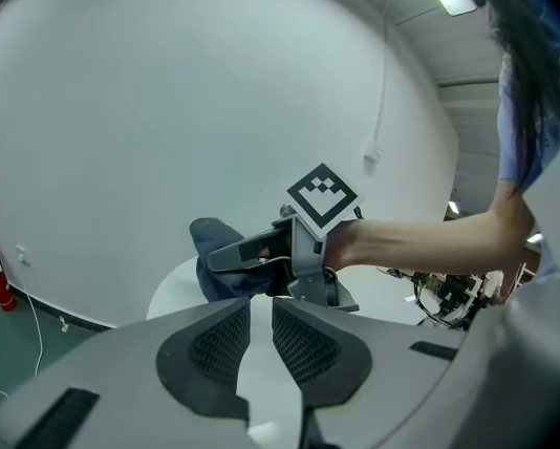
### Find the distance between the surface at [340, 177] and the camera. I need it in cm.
About 15.8cm.

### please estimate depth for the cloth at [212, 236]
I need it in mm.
I'd estimate 216mm.

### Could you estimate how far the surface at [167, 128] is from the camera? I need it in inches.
Around 15.8in.

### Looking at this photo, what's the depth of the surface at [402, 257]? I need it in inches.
Depth: 6.1in.

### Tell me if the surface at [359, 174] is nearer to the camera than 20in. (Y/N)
N

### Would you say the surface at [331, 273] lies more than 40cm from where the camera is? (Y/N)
N

